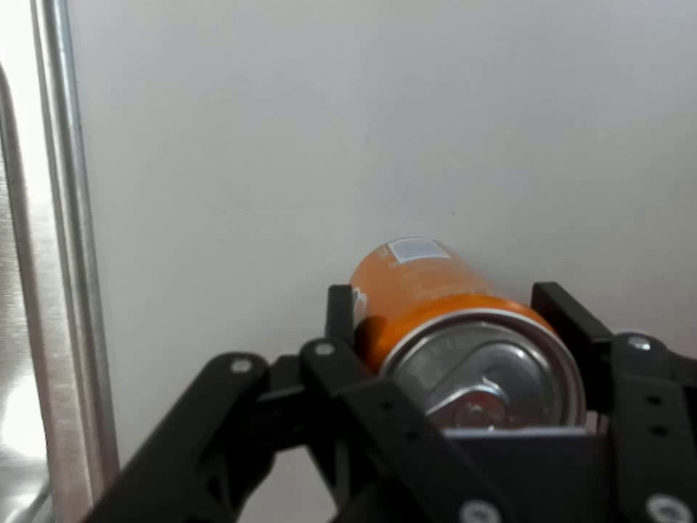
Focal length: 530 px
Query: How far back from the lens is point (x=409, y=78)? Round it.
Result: 0.24 m.
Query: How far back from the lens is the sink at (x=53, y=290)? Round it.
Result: 0.24 m.
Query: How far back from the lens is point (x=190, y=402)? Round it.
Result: 0.10 m.
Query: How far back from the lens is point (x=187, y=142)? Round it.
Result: 0.24 m.
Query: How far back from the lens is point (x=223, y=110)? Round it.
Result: 0.23 m.
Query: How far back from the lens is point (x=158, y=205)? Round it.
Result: 0.24 m.
